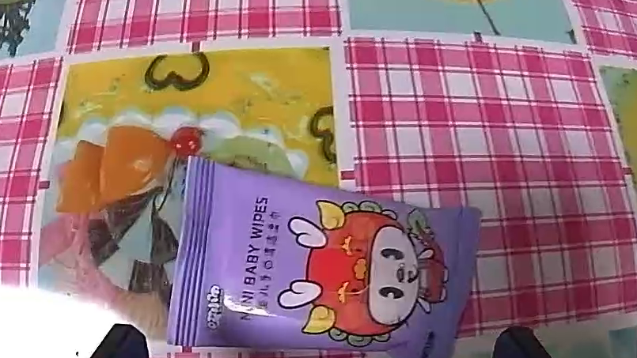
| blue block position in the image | No blue block in this image. |
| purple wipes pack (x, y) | [320, 274] |
